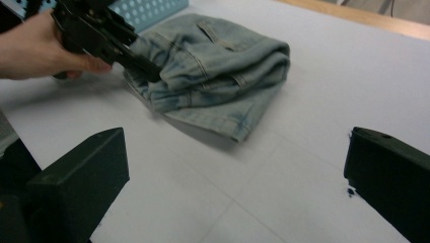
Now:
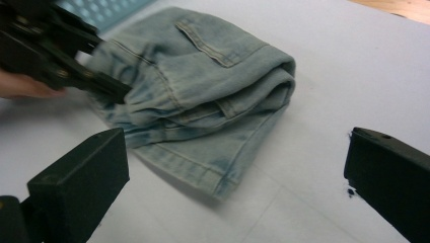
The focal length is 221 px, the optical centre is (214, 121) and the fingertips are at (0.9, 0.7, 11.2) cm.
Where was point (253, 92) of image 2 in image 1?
[259, 68]
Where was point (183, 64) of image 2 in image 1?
[205, 47]
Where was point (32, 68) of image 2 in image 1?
[96, 45]
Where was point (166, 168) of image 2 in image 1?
[193, 122]
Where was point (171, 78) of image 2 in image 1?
[198, 55]
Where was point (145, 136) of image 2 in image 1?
[175, 101]
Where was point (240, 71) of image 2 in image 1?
[249, 52]
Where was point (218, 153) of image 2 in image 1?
[234, 109]
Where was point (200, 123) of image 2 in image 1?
[219, 89]
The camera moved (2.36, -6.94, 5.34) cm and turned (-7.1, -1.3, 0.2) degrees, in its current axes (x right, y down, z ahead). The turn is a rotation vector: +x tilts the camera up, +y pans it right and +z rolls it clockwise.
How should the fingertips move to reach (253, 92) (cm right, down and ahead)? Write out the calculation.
In image 1: (259, 68)
Lens distortion: small
Without the rotation = (259, 68) rotated by (7.1, 1.3, -0.2) degrees = (266, 37)
Disparity in y = 37 − 92 = -55 px
Pixels from centre = 37 − 121 = -84 px
Depth = (focal length × move down − pixels from centre × move ahead) / disparity = (221 × (-6.94) − (-84) × 5.34) / (-55) = (-1533.74 − (-448.56)) / (-55) = -1085.18 / (-55) = 19.7 cm
Right of the camera = (x − centre x) × depth / focal length = (253 − 214) × 19.7 / 221 = 3.5 cm
Down from the camera = (y − centre y) × depth / focal length = (92 − 121) × 19.7 / 221 = -2.6 cm
From the fingertips = (right, down, depth) − fingertips = (3.5, -2.6, 19.7) − (0.9, 0.7, 11.2) = (2.6, -3.3, 8.5) cm
Is that point where the fingertips would close? no
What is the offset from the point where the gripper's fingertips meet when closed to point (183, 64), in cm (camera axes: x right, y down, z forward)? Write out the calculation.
In image 1: (205, 47)
Lens distortion: small
Without the rotation = (205, 47) rotated by (7.1, 1.3, -0.2) degrees = (209, 15)
Disparity in y = 15 − 64 = -49 px
Pixels from centre = 15 − 121 = -106 px
Depth = (focal length × move down − pixels from centre × move ahead) / disparity = (221 × (-6.94) − (-106) × 5.34) / (-49) = (-1533.74 − (-566.04)) / (-49) = -967.7 / (-49) = 19.7 cm
Right of the camera = (x − centre x) × depth / focal length = (183 − 214) × 19.7 / 221 = -2.8 cm
Down from the camera = (y − centre y) × depth / focal length = (64 − 121) × 19.7 / 221 = -5.1 cm
From the fingertips = (right, down, depth) − fingertips = (-2.8, -5.1, 19.7) − (0.9, 0.7, 11.2) = (-3.7, -5.8, 8.5) cm
Is that point where the fingertips would close? no
